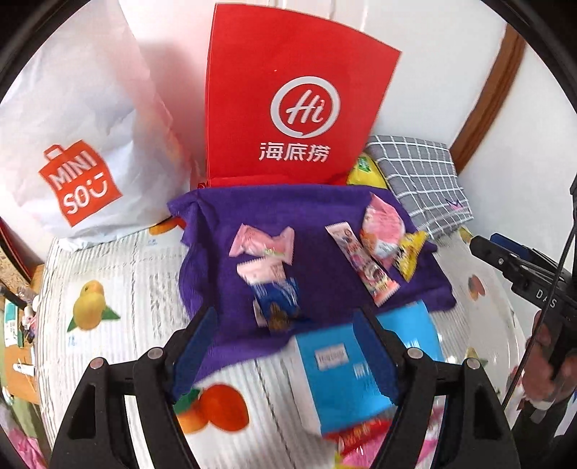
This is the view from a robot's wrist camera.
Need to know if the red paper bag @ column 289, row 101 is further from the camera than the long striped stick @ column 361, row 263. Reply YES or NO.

NO

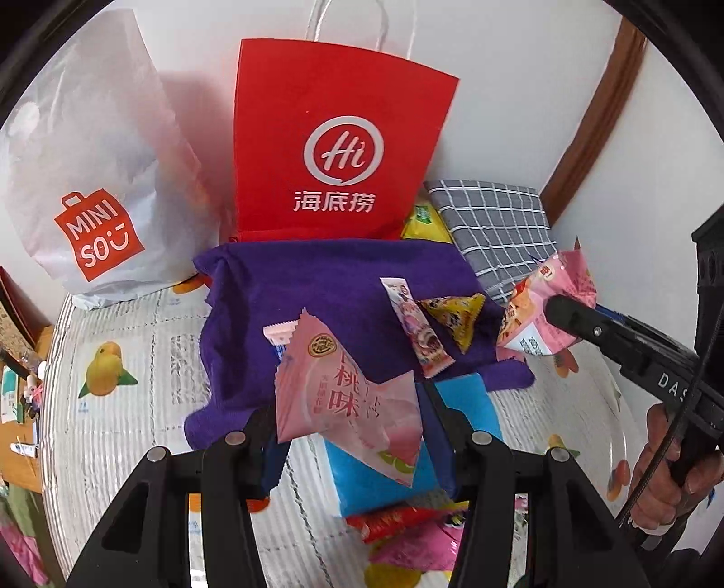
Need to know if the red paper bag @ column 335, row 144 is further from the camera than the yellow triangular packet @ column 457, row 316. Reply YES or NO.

NO

